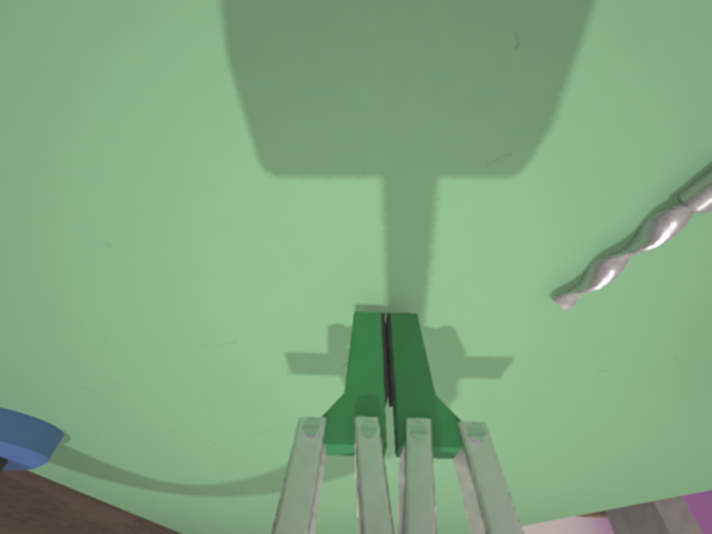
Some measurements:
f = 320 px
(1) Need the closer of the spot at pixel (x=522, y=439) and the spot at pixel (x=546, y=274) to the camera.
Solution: The spot at pixel (x=546, y=274).
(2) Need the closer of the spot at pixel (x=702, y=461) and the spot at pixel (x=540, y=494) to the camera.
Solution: The spot at pixel (x=702, y=461).
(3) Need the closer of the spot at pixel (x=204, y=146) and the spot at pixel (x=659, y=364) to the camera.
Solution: The spot at pixel (x=204, y=146).
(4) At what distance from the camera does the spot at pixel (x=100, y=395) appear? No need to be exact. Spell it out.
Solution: One hundred eighty-four millimetres.
